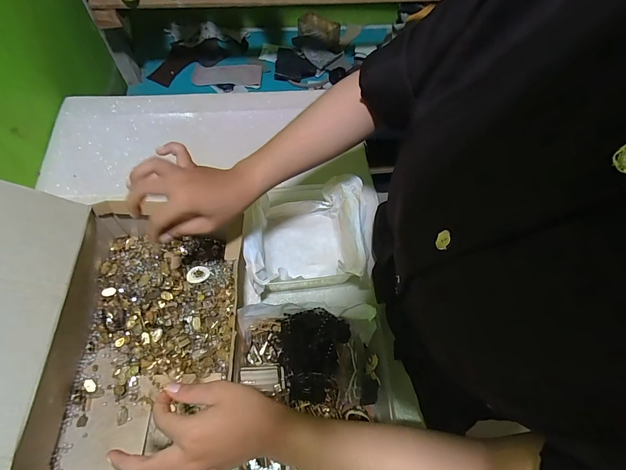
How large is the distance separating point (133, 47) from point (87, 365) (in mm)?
905

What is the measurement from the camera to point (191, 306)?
47.8 cm

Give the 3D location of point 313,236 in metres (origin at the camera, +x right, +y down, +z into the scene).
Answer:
(0.000, 0.003, 0.572)

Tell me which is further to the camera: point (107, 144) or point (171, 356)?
point (107, 144)

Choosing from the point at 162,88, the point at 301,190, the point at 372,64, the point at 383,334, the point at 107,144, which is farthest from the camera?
the point at 162,88

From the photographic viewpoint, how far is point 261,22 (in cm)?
103.5

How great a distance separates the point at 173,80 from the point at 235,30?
297 millimetres

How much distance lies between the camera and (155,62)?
0.915m

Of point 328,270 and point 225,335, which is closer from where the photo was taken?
point 225,335

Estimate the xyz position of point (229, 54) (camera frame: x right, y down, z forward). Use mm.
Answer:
(-250, -540, 990)

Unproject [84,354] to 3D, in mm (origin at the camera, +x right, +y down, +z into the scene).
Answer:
(-314, 164, 454)

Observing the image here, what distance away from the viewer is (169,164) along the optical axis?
1.151 ft

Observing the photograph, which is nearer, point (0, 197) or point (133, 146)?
point (0, 197)

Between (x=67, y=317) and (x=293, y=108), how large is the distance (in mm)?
534

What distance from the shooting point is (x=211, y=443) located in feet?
0.926

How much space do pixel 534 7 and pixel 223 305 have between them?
454 millimetres

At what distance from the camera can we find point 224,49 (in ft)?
3.250

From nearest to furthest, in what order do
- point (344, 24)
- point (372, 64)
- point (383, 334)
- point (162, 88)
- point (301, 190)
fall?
point (372, 64) < point (383, 334) < point (301, 190) < point (162, 88) < point (344, 24)

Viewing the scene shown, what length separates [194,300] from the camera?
0.479 m

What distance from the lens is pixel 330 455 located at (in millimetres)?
283

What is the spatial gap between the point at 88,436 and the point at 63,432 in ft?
0.104

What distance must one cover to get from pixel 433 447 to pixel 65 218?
487 mm

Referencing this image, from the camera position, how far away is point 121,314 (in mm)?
473
